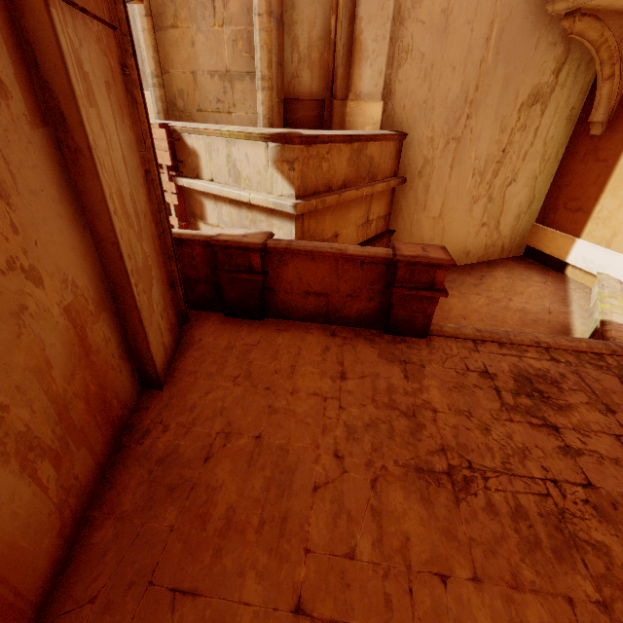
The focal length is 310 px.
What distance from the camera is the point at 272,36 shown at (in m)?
5.81

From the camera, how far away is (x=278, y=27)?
20.3ft

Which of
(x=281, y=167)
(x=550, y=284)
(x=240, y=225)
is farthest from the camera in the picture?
(x=550, y=284)

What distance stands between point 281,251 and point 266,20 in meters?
4.82

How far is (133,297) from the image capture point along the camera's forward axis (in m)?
2.77

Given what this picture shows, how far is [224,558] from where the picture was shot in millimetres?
2133

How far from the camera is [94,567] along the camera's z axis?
6.77 feet

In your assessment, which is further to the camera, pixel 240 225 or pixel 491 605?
pixel 240 225

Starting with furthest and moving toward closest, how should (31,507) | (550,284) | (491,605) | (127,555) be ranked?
(550,284), (127,555), (491,605), (31,507)

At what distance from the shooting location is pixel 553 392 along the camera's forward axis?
360 cm

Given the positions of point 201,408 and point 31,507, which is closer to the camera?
point 31,507

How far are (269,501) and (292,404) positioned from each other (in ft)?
3.27

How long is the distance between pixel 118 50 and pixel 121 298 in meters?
2.09

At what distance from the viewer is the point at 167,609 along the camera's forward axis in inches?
74.9

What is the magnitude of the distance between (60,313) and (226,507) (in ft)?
6.09

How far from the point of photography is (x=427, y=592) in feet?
6.63

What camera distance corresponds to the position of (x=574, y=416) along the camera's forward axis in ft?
10.9

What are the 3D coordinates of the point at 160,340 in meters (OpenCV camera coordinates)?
(-1.64, 0.31, 3.38)

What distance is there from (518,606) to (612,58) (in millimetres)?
8882

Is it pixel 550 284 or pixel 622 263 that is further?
pixel 550 284

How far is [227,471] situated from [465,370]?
9.74 feet

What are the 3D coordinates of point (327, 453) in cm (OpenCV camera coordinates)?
(15, 129, 284)

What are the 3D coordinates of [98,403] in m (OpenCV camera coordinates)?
(-1.75, 0.76, 2.56)
